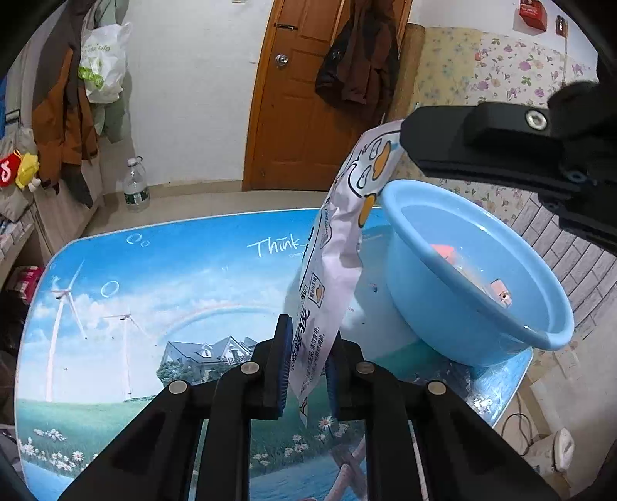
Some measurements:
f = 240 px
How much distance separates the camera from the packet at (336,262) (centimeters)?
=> 8.5cm
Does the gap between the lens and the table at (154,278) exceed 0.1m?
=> yes
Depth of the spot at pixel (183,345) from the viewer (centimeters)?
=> 15.1cm
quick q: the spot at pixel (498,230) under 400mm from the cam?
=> yes
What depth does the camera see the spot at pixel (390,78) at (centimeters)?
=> 104.6cm
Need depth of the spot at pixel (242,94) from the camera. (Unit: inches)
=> 42.3in
